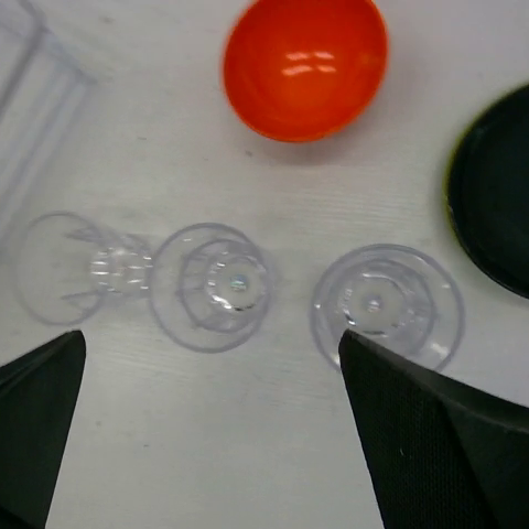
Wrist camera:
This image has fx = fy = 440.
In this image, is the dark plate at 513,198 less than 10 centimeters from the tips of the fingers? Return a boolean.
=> False
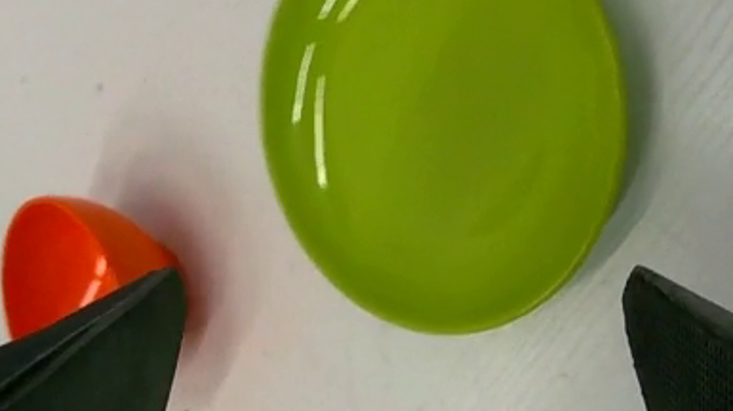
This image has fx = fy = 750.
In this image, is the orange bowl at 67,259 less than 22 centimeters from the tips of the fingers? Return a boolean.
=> False
